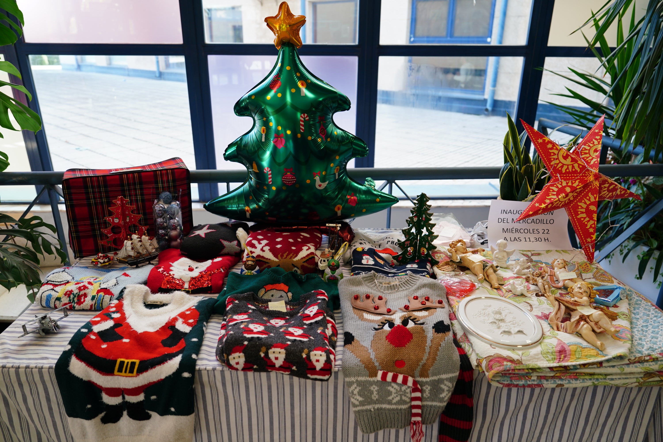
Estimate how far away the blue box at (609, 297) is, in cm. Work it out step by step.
Opposite edges: (593, 297), (625, 297)
Real size ~ 8.3 cm
Size in the image = 625 - 593 = 32 px
Focal length ~ 440 px
Distance = focal length * real size / size in the image = 440 * 8.3 / 32 = 114.1 cm
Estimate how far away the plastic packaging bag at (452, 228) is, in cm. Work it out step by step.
Opposite edges: (432, 242), (473, 242)
Real size ~ 14.3 cm
Size in the image = 473 - 432 = 41 px
Distance = focal length * real size / size in the image = 440 * 14.3 / 41 = 153.5 cm
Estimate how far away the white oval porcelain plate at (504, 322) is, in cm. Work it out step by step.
Opposite edges: (459, 304), (540, 340)
Real size ~ 21.0 cm
Size in the image = sqrt((540 - 459)**2 + (340 - 304)**2) = 89 px
Distance = focal length * real size / size in the image = 440 * 21.0 / 89 = 103.8 cm
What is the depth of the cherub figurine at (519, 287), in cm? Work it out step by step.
Opposite edges: (505, 287), (526, 287)
Real size ~ 5.5 cm
Size in the image = 526 - 505 = 21 px
Distance = focal length * real size / size in the image = 440 * 5.5 / 21 = 115.2 cm
